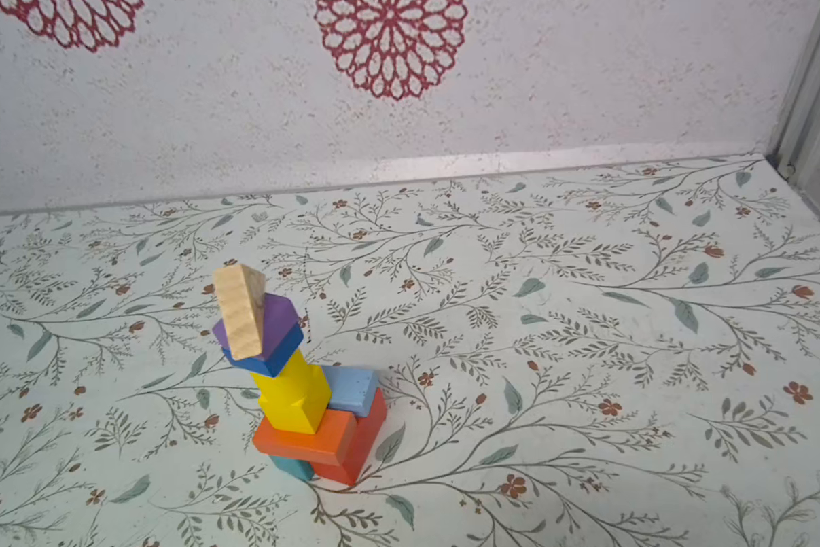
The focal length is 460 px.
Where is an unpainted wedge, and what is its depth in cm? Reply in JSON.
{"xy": [240, 310], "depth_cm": 21.3}
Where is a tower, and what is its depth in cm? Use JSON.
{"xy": [295, 378], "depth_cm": 26.2}
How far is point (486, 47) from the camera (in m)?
0.522
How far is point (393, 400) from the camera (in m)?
0.356
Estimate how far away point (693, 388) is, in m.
0.329
